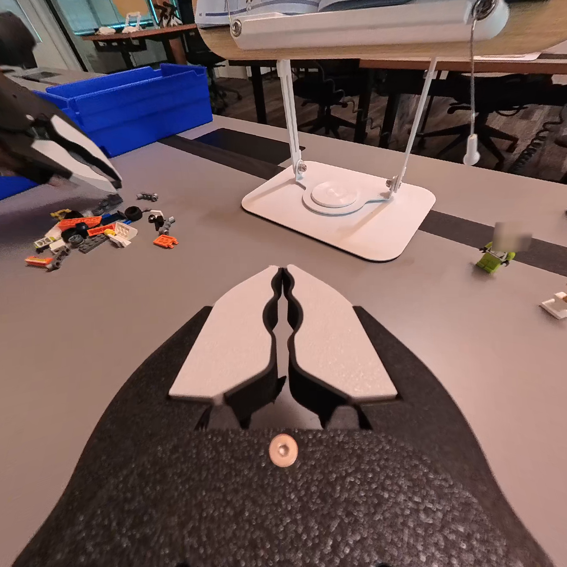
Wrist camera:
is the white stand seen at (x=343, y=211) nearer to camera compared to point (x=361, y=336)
no
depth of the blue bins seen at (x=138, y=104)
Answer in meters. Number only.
0.478
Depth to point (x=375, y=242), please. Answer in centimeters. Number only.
26.2
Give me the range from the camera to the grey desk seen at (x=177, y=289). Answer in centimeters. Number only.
24.4
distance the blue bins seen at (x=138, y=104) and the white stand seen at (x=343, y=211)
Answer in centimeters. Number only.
49.0
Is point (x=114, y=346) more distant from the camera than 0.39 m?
no
